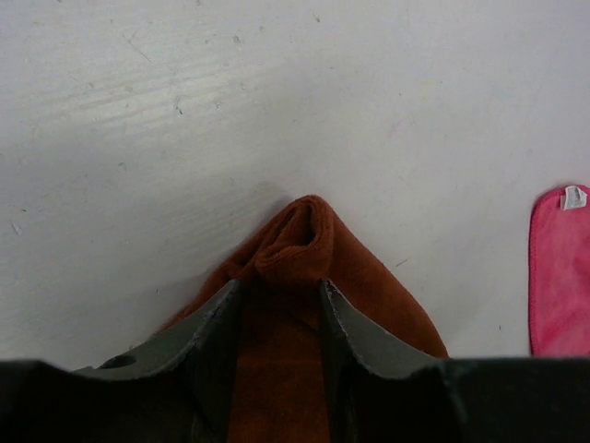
Input: Give me the range from the camera to pixel column 419, row 279. A rough figure will do. Tell me briefly.
Output: Depth: 24 cm.
Input: I want to know how far pixel column 365, row 293 is from the camera. A rough figure will do. Tell me briefly.
Output: Maybe 18 cm.
Input: Can you estimate how far pixel column 332, row 219 is from pixel column 244, row 157? A rough figure will do. Tell me briefly.
Output: Roughly 5 cm in a straight line.
Input: Could you estimate how far pixel column 256, row 406 is from the camera? A rough figure will do. Tell me briefly.
Output: 17 cm, roughly.
Input: How far from the camera would you say pixel column 244, row 157 is? A rough figure will do. Answer in a sentence.
Output: I'd say 17 cm.
Input: What's the distance from my viewpoint to pixel column 332, row 219? A rough figure will do. Answer in a sentence.
Output: Its depth is about 17 cm.
Input: Is pixel column 366, row 56 more distant from the camera than 8.8 cm? Reply YES or NO.
Output: YES
Input: Depth reading at pixel column 309, row 139? A rough figure will do. Tell me briefly.
Output: Estimated at 18 cm.
